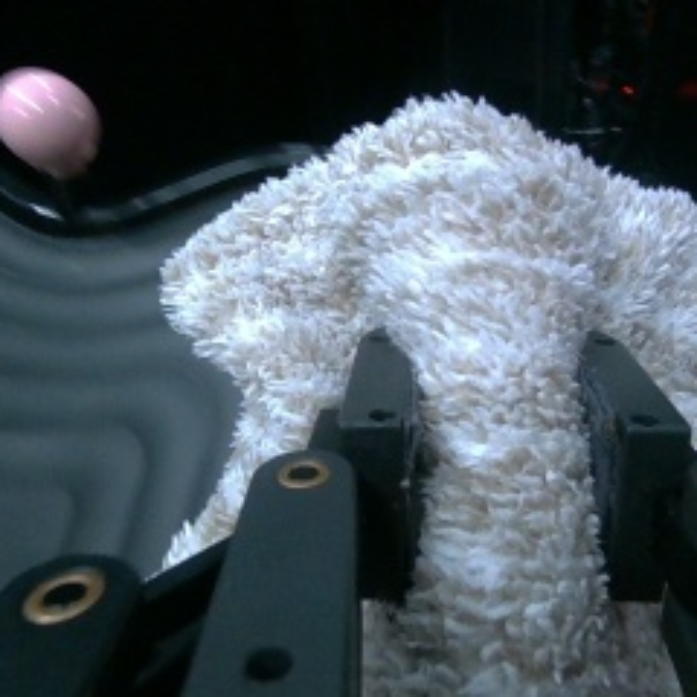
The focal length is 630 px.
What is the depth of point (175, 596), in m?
0.07
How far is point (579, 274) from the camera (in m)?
0.11
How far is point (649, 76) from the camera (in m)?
1.74
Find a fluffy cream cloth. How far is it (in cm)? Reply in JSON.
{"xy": [457, 236], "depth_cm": 11.6}
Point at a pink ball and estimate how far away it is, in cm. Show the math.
Position in the image: (42, 111)
Edges: (24, 161), (64, 80)
Size in pixels = √((64 - 24)² + (161 - 80)²) = 90 px
True size ≈ 3.0 cm
Depth = focal length × true size / size in pixels = 630 × 3.0 / 90 = 21.0 cm
